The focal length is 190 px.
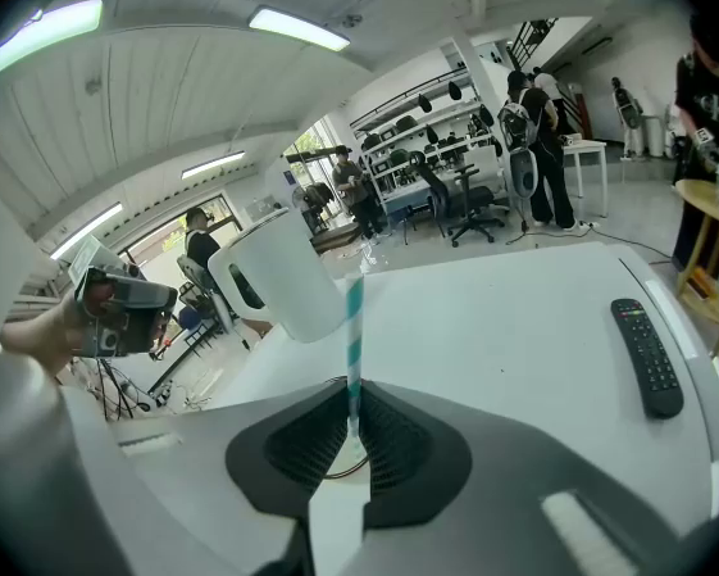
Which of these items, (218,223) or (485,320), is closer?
(485,320)

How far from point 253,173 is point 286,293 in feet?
19.294

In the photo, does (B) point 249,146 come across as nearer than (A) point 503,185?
No

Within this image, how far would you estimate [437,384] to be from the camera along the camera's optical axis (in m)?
0.206

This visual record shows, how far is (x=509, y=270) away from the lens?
0.966ft

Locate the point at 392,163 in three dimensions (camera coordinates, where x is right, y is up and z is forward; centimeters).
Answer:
(51.7, 193.0, 271.4)

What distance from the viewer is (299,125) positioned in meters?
3.328

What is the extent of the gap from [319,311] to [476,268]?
31.0 centimetres

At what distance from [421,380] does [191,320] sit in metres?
4.250

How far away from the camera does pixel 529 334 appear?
19.2 cm

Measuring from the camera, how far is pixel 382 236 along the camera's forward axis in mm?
3258

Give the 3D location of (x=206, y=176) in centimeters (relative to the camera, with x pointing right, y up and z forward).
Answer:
(-355.9, 263.3, 351.0)

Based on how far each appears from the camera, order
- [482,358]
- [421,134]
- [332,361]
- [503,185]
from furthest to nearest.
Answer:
[421,134], [503,185], [332,361], [482,358]

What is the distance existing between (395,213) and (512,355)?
255.9 centimetres

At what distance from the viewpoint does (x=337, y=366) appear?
30.0 centimetres

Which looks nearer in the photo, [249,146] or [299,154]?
[249,146]

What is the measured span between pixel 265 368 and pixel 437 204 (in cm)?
216.4

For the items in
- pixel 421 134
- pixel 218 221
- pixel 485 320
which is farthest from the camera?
pixel 218 221

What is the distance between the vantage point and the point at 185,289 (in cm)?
351.7

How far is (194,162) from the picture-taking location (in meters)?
2.560

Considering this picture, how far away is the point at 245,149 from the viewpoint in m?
3.366

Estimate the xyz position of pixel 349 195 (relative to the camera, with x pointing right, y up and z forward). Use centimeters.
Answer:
(-15.8, 143.4, 286.4)

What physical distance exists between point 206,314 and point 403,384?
4421 millimetres
